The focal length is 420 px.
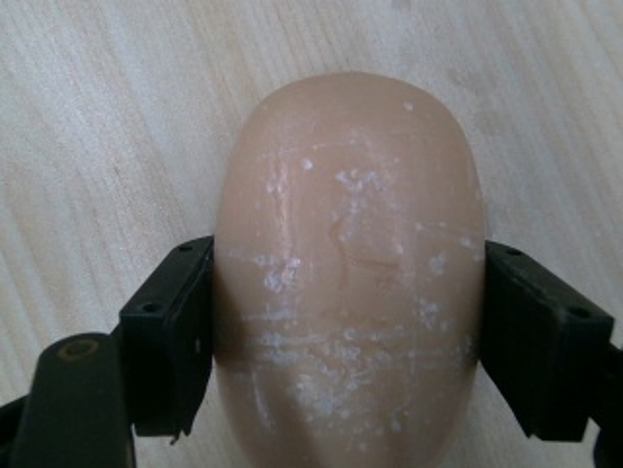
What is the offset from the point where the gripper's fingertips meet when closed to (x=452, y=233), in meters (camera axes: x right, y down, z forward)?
(0.018, -0.007, -0.039)

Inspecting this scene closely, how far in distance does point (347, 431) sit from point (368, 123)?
0.170ft

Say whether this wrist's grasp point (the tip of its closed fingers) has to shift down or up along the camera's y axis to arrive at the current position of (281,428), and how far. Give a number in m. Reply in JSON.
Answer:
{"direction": "down", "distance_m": 0.026}

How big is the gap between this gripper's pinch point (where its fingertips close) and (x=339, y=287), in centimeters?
4.4

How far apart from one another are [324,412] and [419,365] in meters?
0.02

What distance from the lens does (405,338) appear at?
0.07 metres

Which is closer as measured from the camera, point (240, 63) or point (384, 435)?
point (384, 435)

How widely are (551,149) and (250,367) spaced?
92mm

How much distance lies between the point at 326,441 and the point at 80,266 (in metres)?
0.07

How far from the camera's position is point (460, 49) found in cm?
10.7

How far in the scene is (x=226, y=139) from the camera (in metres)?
0.11

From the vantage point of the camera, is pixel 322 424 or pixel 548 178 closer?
pixel 322 424

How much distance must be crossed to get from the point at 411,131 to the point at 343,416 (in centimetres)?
4.9

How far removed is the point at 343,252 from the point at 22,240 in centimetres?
8.6

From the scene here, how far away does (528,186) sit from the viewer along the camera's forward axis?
0.11 metres

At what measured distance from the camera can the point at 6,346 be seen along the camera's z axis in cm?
10.5

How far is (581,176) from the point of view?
4.32 inches

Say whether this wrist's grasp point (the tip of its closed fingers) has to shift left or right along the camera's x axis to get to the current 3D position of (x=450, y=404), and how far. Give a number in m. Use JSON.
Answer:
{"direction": "right", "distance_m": 0.019}

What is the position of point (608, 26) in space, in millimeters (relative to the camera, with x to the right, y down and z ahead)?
(75, -53, 108)

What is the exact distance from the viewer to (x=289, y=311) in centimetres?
7.0

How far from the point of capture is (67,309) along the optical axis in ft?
0.35

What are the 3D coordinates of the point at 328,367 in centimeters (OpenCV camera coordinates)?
(0.3, 2.2, 6.9)

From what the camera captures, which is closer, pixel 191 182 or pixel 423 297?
pixel 423 297

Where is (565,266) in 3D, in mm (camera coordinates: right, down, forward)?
(66, 8, 111)

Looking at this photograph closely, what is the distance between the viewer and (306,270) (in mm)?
70
